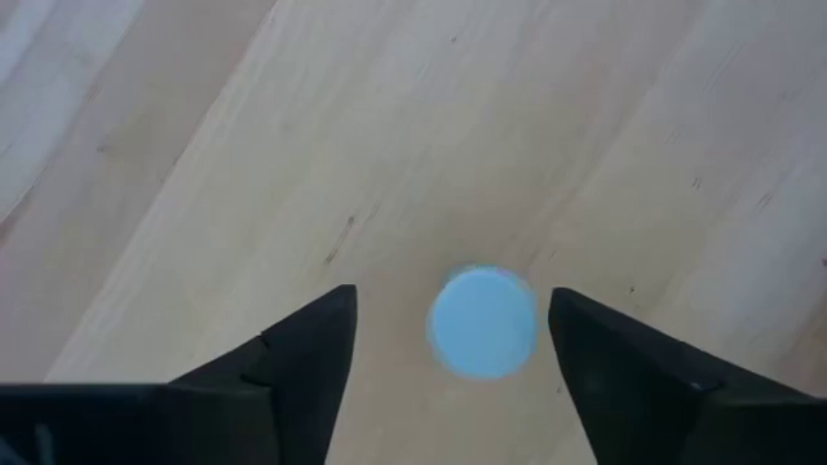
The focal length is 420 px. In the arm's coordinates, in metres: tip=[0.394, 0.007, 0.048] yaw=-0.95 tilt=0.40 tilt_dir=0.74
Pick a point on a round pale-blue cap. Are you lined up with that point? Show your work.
Round pale-blue cap: at (485, 324)
Where the gripper would land: (456, 309)
Gap right in the picture ~ 0.007 m
Gap up in the picture ~ -0.002 m
Picture right, in the arm's axes = (cos(yaw), sin(yaw)) = (cos(-0.95), sin(-0.95)) = (0.582, -0.813)
Picture up, in the arm's axes = (-sin(yaw), cos(yaw)) = (0.813, 0.582)
Move = gap right * picture right + gap up * picture up = 0.007 * (0.582, -0.813) + (-0.002) * (0.813, 0.582) = (0.002, -0.007) m
Goal = tip + move = (0.394, 0.007) + (0.002, -0.007) = (0.396, 0.000) m
Distance to move = sqrt(0.002**2 + (-0.007)**2) = 0.007 m
Lined up (within 0.02 m)? 0.007 < 0.02, so yes
